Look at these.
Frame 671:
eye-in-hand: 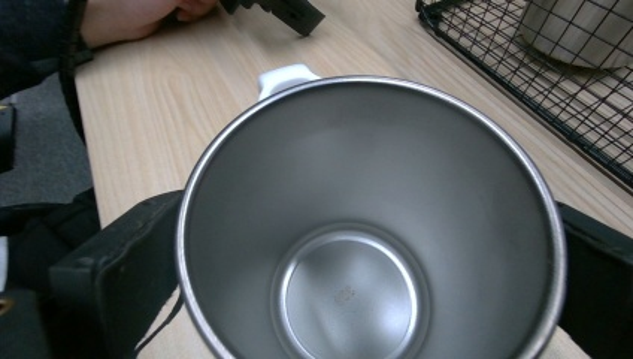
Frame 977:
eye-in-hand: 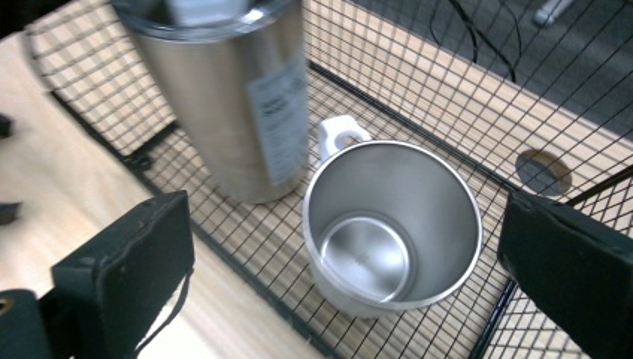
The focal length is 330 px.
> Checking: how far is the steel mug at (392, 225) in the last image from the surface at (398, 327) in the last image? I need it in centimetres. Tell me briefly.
Roughly 7.3cm in a straight line.
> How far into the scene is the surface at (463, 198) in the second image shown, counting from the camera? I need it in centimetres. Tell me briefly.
Around 17.1cm.
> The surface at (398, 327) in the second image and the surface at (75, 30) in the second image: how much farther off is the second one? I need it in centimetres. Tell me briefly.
The gap is 15.0cm.
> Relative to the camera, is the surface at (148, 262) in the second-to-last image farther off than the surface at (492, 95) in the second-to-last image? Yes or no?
no
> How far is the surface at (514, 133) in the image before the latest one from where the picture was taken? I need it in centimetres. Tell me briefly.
Looks like 21.2cm.
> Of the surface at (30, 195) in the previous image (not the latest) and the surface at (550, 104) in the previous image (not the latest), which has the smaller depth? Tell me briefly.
Going with the surface at (550, 104) in the previous image (not the latest).
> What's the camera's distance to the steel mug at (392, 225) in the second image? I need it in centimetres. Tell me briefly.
Roughly 24.2cm from the viewpoint.
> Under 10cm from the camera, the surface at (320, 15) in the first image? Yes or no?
no
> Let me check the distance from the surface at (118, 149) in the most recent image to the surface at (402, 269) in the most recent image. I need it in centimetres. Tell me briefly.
About 26.0cm apart.
